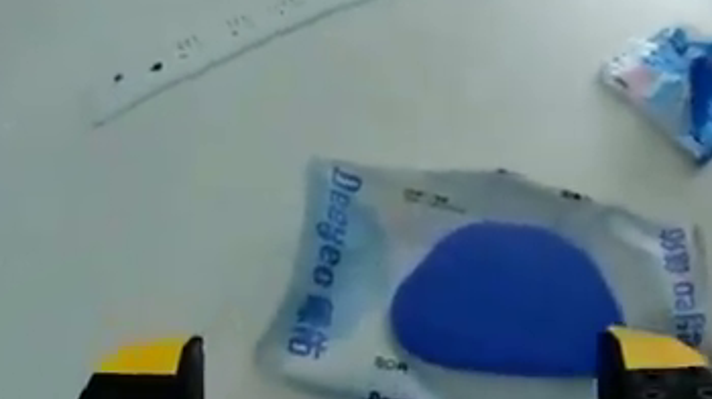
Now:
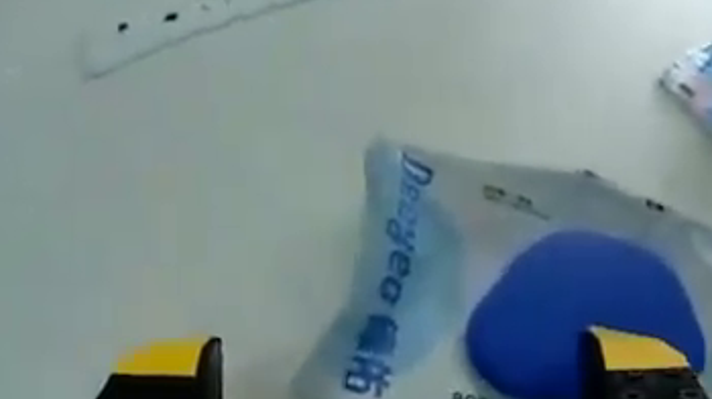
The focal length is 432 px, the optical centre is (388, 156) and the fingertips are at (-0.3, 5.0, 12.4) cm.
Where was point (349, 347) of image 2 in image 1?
[292, 320]
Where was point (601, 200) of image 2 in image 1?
[514, 194]
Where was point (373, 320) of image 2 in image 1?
[311, 299]
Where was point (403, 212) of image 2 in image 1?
[333, 215]
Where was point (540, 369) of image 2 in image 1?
[455, 339]
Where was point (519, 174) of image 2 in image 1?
[436, 176]
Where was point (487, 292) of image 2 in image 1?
[407, 275]
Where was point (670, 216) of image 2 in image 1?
[587, 204]
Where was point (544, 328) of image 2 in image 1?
[461, 305]
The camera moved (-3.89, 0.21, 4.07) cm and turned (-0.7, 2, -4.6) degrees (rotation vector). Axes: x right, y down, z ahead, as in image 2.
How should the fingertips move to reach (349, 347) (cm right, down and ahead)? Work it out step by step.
Same point in image 1: (292, 320)
Lens distortion: too large to triangulate
Depth ≈ 12.7 cm
Right of the camera ≈ -1.2 cm
Down from the camera ≈ 6.0 cm
From the fingertips = (right, down, depth) − fingertips = (-1.2, 6.0, 12.7) − (-0.3, 5.0, 12.4) = (-0.9, 1.0, 0.3) cm
Between the fingers? yes
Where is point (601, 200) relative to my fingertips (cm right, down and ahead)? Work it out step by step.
Same point in image 1: (514, 194)
Lens distortion: too large to triangulate
Depth ≈ 17.5 cm
Right of the camera ≈ 9.5 cm
Down from the camera ≈ 1.9 cm
From the fingertips = (right, down, depth) − fingertips = (9.5, 1.9, 17.5) − (-0.3, 5.0, 12.4) = (9.8, -3.1, 5.1) cm
Between the fingers? no
